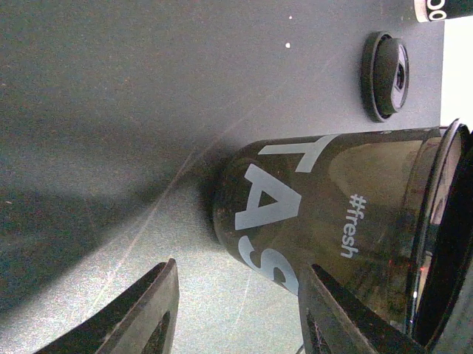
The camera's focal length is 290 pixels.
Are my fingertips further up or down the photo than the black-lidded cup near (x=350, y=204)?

down

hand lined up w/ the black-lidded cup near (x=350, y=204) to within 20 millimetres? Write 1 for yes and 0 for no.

0

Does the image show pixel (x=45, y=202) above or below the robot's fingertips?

above

